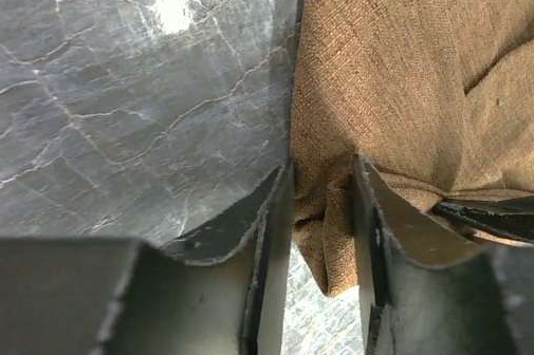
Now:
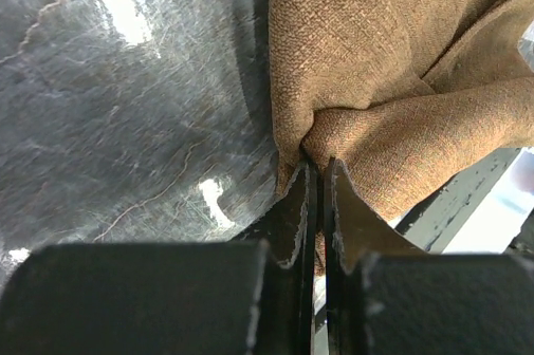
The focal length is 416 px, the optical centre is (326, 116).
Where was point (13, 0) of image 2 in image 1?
[235, 65]
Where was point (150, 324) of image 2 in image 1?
on the gripper
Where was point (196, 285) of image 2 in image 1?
on the gripper
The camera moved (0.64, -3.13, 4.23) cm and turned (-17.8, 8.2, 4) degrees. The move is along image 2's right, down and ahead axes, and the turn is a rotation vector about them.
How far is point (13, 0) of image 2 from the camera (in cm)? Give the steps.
Match in image 1: (235, 65)
Lens distortion: small
Without the rotation = (235, 65) rotated by (17.8, -8.2, -4) degrees = (149, -72)
Parallax in x = 149 - 13 = 136 px
Pixels from centre = 149 - 326 = -177 px
Depth = (focal length * move right - pixels from centre * move ahead) / parallax = (416 * 0.64 - (-177) * 4.23) / 136 = (266.24 - (-748.71)) / 136 = 1014.95 / 136 = 7.5 cm
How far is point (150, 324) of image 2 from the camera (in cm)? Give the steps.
Match in image 1: it moves with the camera, so can't triangulate
Estimated depth ~ 3.0 cm
